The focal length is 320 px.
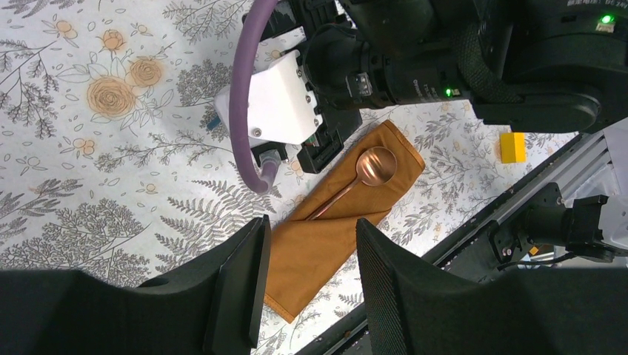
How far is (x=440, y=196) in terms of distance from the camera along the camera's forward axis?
1.554ft

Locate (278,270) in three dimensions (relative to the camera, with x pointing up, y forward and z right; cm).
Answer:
(-9.7, 34.4, -4.0)

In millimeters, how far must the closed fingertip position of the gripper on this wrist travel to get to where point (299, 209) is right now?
220

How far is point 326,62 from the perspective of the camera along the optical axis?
0.787 feet

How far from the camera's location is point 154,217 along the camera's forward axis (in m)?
0.314

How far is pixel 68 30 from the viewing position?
11.40 inches

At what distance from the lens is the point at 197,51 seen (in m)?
0.336

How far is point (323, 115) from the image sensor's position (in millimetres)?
255

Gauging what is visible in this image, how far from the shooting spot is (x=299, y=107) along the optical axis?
0.224 metres

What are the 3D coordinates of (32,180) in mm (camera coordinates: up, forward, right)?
(0, 275, -247)

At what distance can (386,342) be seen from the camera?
3.16 inches

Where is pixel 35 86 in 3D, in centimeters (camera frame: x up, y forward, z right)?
(8.3, 27.8, -24.7)

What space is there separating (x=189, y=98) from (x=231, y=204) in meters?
0.119

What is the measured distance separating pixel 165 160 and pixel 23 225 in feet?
0.414

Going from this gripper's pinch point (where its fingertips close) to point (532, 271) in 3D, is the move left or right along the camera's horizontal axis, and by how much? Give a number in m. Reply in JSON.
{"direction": "right", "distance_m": 0.026}

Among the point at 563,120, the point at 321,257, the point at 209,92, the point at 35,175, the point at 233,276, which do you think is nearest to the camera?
the point at 233,276

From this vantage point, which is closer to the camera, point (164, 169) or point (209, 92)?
point (164, 169)

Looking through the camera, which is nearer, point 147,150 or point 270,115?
point 270,115

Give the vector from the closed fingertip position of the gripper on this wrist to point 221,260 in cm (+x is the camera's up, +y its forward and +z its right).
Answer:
(-0.4, -5.9, -2.5)

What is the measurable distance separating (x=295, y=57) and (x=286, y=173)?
167 millimetres

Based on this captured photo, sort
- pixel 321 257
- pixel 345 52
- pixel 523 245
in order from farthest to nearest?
pixel 523 245, pixel 321 257, pixel 345 52

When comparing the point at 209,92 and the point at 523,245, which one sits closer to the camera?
the point at 209,92

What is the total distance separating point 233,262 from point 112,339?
0.049 meters

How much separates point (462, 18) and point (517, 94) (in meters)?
0.048

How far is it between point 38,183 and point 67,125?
0.056 m

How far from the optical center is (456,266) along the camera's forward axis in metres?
0.481

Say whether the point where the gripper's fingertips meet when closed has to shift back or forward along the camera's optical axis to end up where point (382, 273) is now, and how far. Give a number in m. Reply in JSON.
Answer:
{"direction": "back", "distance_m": 0.063}
